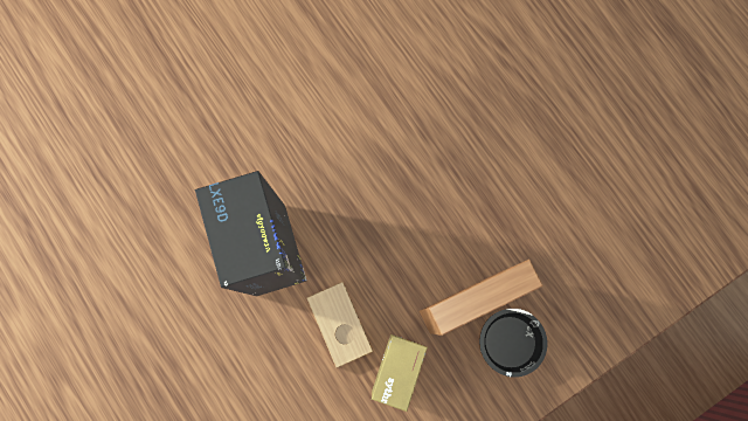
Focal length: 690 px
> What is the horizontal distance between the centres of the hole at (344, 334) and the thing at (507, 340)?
0.142 m
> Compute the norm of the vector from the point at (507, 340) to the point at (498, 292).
0.119 m
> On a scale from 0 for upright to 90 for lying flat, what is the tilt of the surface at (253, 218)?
90°
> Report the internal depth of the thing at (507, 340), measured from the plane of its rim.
0.014 m
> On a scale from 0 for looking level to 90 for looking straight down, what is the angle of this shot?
81°
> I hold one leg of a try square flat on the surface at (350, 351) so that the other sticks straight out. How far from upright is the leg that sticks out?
0°
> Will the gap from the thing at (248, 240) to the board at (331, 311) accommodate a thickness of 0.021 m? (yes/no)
no
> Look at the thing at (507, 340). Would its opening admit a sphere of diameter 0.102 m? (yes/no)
no
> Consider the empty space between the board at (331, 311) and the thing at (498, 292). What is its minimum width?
0.050 m
